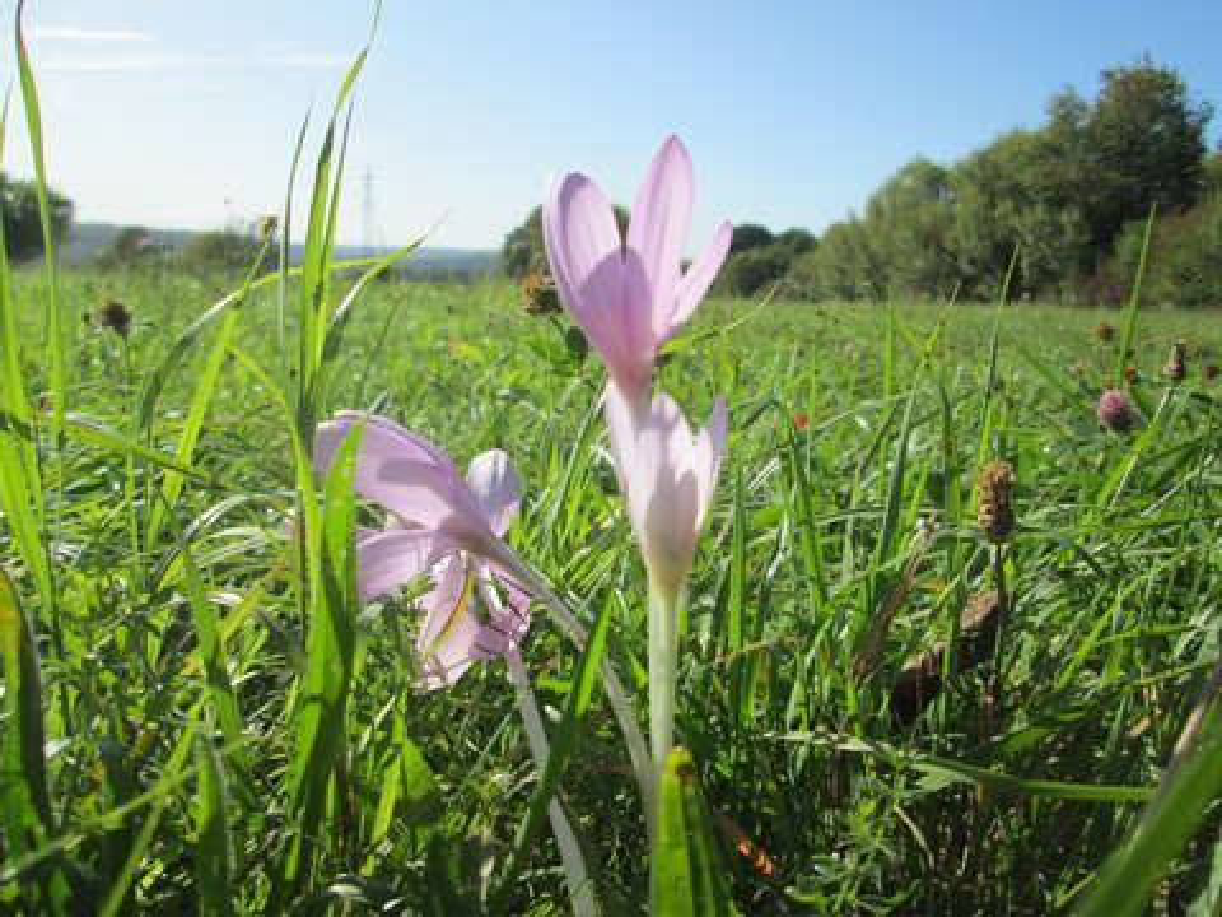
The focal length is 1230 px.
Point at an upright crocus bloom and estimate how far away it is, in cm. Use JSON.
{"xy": [630, 266], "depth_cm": 27.7}
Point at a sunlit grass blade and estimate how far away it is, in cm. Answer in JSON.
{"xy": [324, 655], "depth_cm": 29.0}
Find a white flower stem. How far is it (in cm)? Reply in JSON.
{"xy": [607, 678], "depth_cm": 27.9}
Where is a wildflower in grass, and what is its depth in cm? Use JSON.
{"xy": [668, 523], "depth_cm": 26.4}
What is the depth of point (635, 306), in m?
0.28
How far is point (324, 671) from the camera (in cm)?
29.1
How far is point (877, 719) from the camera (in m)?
0.38
